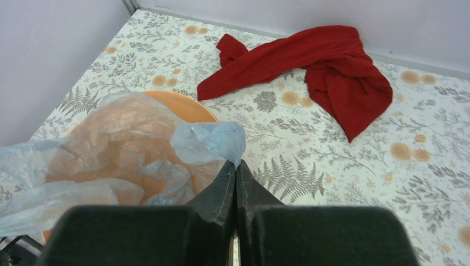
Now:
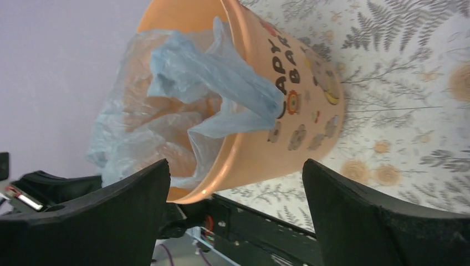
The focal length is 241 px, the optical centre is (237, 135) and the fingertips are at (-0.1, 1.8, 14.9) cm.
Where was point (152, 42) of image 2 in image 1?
[143, 106]
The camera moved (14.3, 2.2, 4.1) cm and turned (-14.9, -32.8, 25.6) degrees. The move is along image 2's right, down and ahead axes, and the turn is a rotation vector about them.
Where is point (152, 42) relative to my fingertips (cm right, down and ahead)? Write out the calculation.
Same point in image 1: (143, 106)
Lens distortion: small
Without the rotation = (143, 106) rotated by (14.9, 32.8, -25.6) degrees = (264, 57)
Shift in x = 264 - 152 = 112 px
Pixels from centre = 264 - 237 = 27 px
Depth = (focal length * move right - pixels from centre * move ahead) / shift = (241 * 14.3 - 27 * 4.1) / 112 = (3446.3 - 110.7) / 112 = 3335.6 / 112 = 29.8 cm
Right of the camera ≈ -10.6 cm
Down from the camera ≈ -11.7 cm
Offset = (right, down, depth) - fingertips = (-10.6, -11.7, 29.8) - (-0.1, 1.8, 14.9) = (-10.5, -13.5, 14.9) cm
Between the fingers? no
